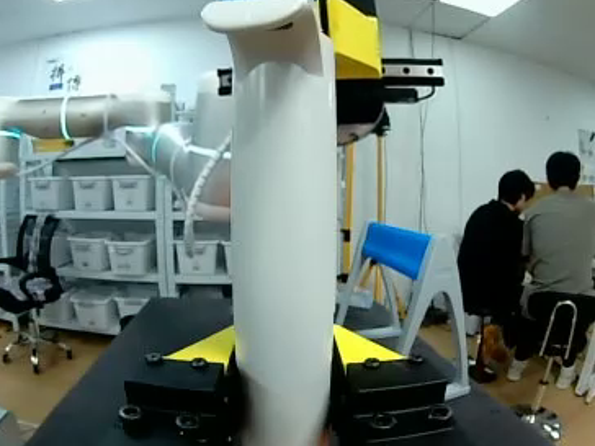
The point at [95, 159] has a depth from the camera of 91.9 inches.
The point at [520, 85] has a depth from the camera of 116.2 inches.
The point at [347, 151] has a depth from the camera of 83.8 inches.
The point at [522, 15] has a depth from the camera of 84.1 inches.
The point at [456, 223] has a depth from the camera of 115.8 inches.
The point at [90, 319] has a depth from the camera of 81.2 inches.
